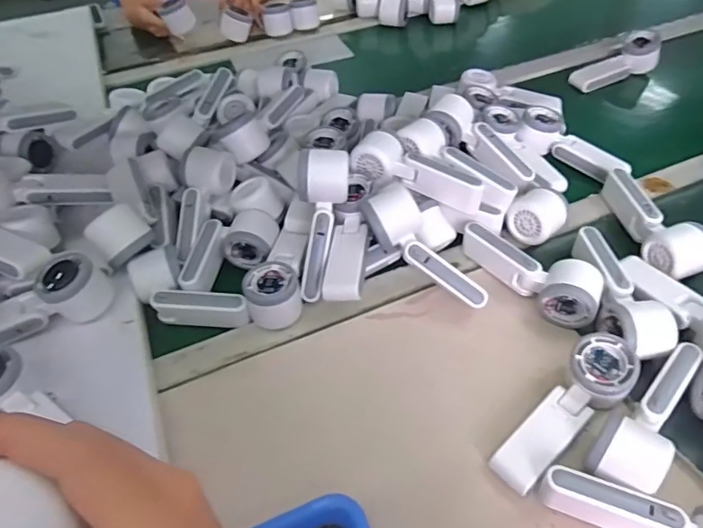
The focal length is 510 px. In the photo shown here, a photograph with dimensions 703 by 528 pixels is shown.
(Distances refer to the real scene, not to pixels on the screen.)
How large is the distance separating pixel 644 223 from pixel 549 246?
0.359ft

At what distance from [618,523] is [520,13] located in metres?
1.25

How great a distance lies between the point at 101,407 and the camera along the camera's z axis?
0.48 m

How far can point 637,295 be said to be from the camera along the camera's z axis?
1.716 ft

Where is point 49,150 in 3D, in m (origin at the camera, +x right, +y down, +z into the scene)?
(-0.434, -0.163, 0.743)

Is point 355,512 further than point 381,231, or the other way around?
point 381,231

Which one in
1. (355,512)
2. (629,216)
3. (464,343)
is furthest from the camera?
(629,216)

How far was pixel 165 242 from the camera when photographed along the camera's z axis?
0.61m

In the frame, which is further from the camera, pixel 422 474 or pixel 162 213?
pixel 162 213

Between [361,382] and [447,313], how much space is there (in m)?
0.13

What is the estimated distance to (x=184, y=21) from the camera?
1.07m

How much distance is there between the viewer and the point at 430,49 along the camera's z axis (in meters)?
1.11

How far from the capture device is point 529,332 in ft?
1.79

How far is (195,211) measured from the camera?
62.9 centimetres

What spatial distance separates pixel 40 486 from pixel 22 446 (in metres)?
0.01

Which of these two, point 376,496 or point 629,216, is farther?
point 629,216

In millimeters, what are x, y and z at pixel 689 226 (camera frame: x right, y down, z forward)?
(383, -42, 561)

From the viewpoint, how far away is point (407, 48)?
1.12 metres

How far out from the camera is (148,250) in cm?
59.0

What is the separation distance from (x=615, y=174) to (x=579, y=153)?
0.08 metres

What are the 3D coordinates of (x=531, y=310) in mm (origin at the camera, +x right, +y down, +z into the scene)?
(203, 52, 564)

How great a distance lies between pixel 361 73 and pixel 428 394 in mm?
712

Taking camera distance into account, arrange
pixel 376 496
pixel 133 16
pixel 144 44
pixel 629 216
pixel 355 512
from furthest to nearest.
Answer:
1. pixel 144 44
2. pixel 133 16
3. pixel 629 216
4. pixel 376 496
5. pixel 355 512
